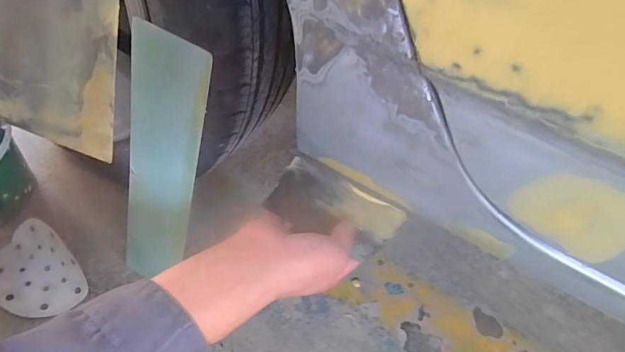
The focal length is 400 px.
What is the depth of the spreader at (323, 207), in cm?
39.2
